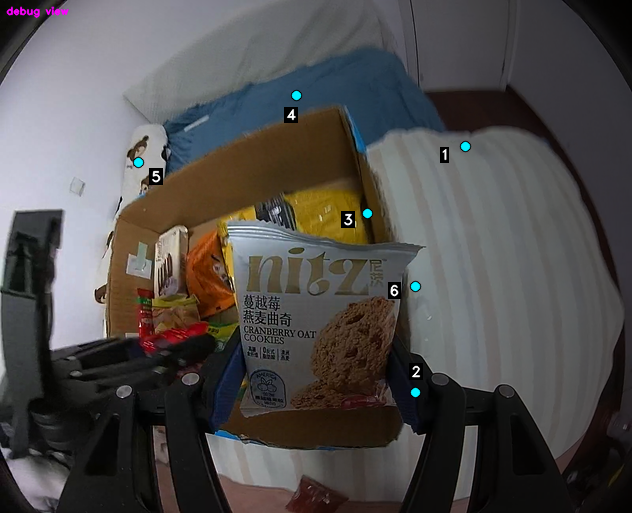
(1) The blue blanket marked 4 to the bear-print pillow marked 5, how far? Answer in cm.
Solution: 95.2 cm.
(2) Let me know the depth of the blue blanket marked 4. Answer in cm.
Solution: 103.4 cm.
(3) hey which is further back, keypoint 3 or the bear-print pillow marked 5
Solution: The bear-print pillow marked 5.
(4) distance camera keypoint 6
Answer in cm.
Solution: 25.0 cm.
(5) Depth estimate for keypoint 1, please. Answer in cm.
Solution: 25.6 cm.
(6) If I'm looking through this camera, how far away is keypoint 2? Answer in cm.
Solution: 6.8 cm.
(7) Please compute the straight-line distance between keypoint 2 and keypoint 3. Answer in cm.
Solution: 20.0 cm.
